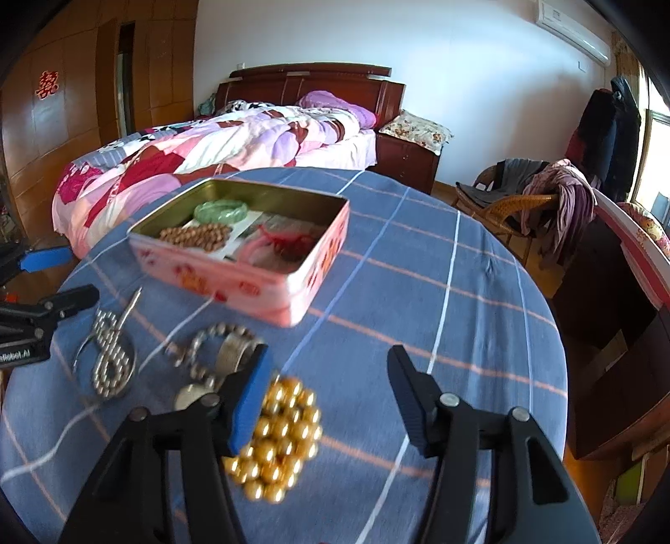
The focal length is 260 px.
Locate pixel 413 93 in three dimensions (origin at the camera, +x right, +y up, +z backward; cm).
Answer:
(74.5, 165.1, -164.7)

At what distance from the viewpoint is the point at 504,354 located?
0.171 m

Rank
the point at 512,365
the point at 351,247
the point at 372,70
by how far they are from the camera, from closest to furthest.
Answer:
the point at 512,365
the point at 351,247
the point at 372,70

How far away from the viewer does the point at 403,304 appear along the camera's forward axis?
0.215 m

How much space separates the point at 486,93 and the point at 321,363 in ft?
7.971

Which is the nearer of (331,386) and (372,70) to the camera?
(331,386)

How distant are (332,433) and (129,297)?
216 mm

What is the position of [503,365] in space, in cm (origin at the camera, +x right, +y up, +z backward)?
(14.1, -6.4, -16.3)

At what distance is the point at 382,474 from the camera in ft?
0.368

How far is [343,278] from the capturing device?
0.237 m

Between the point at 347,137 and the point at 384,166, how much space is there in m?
0.586

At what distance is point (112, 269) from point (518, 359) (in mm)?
410

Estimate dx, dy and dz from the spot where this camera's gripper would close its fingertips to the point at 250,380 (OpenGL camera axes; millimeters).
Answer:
(-29, 2, 43)

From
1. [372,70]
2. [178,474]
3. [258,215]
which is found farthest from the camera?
[372,70]

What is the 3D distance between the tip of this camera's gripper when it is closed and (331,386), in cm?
4.0

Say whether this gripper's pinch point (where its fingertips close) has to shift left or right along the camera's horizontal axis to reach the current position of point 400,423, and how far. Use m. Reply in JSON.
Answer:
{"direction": "right", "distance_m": 0.045}

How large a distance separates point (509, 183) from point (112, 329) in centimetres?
151.9

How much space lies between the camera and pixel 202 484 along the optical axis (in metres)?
0.040

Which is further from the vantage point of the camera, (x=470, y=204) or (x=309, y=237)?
(x=470, y=204)

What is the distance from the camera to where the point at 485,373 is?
0.160 meters

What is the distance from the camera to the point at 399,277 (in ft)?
0.794

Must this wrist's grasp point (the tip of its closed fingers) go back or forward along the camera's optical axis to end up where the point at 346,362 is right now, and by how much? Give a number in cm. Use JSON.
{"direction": "forward", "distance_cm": 4.2}

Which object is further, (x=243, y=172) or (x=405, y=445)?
(x=243, y=172)

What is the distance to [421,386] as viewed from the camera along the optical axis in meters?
0.081

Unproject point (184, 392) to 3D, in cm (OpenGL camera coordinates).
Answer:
(-8.8, -6.6, -13.1)

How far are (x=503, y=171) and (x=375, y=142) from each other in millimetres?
1077

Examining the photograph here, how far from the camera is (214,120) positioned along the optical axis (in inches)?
39.63
